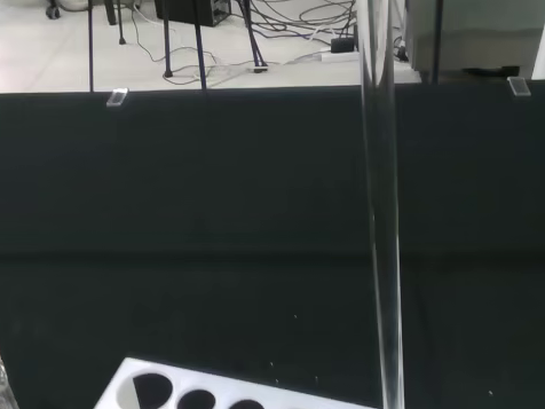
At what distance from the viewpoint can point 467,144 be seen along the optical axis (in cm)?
75.3

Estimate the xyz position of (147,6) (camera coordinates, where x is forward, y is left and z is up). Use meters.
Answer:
(3.183, 0.572, 0.906)

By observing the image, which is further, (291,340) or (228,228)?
(228,228)

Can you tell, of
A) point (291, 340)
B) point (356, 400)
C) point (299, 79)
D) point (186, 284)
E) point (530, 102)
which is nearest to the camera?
point (356, 400)

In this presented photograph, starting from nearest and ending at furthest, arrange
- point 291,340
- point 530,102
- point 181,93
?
point 291,340 < point 530,102 < point 181,93

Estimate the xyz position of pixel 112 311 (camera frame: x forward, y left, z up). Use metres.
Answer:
(0.575, 0.131, -0.088)

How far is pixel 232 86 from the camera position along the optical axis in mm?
2528

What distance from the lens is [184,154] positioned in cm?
77.0

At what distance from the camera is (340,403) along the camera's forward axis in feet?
1.25

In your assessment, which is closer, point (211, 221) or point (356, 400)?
point (356, 400)

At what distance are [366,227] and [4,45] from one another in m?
2.71

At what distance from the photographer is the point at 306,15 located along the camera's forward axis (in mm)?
3003

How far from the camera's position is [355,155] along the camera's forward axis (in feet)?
2.46

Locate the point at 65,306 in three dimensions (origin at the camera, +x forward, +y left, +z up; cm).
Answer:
(58.3, 17.2, -8.5)

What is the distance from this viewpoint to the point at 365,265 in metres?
0.60

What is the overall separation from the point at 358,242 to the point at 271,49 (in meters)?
2.24

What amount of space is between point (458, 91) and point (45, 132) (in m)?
0.50

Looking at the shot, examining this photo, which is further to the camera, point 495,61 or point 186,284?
point 495,61

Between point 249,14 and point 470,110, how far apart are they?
2.04 meters

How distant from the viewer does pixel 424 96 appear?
84.7 centimetres

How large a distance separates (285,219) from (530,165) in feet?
0.85

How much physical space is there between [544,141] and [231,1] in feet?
8.28

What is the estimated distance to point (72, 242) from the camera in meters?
0.65
